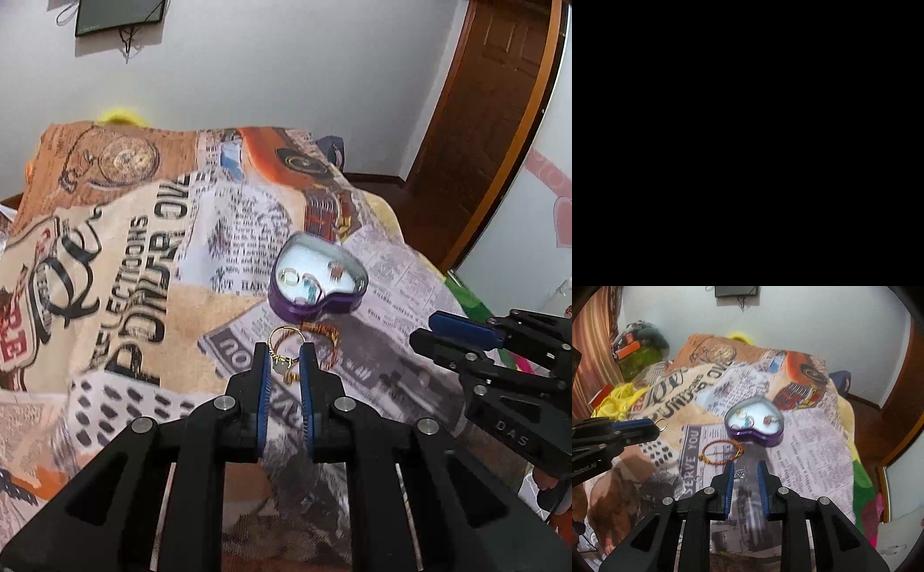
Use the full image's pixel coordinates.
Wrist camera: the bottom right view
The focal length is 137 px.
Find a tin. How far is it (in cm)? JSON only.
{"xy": [759, 436], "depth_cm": 21.4}
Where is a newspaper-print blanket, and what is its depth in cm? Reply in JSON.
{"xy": [809, 444], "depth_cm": 22.0}
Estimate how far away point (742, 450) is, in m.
0.213
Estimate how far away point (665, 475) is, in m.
0.167
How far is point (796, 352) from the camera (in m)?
0.609
